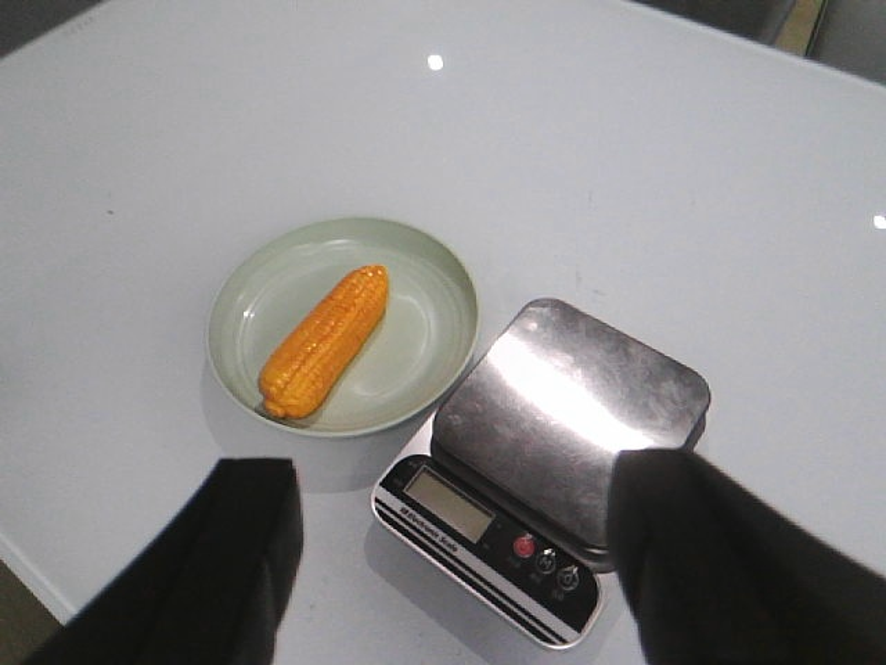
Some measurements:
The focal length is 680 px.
Estimate the corn at x=309, y=360's real width, not how big it looks in the image.
4.3 centimetres
If you measured the corn at x=309, y=360 with a tape, what would you get along its longest side?
13.3 centimetres
would the plate at x=420, y=349 be more than 10 centimetres across
True or false?
True
